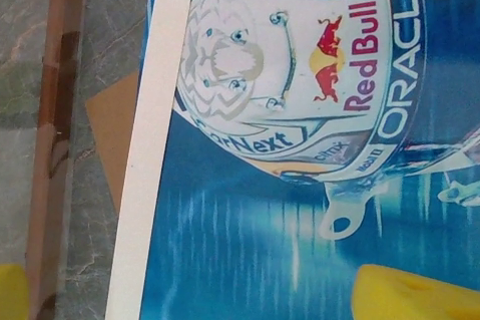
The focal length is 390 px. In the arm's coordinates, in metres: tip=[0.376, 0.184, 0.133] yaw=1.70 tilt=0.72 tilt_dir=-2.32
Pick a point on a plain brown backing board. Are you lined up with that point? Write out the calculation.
Plain brown backing board: pixel (110, 134)
Going straight down, the gripper lands at: (302, 225)
Gap right in the image ≈ -0.119 m
Gap up in the image ≈ 0.049 m
Image right, in the arm's axes = (cos(yaw), sin(yaw)) = (cos(1.70), sin(1.70)) = (-0.129, 0.992)
Image up, in the arm's axes = (-sin(yaw), cos(yaw)) = (-0.992, -0.129)
Move = gap right × image right + gap up × image up = -0.119 × (-0.129, 0.992) + 0.049 × (-0.992, -0.129) = (-0.033, -0.124) m
New position = tip + move = (0.376, 0.184) + (-0.033, -0.124) = (0.343, 0.060) m
Distance to move = √((-0.033)² + (-0.124)²) = 0.128 m
Lined up (within 0.02 m)? 0.128 ≥ 0.02, so no
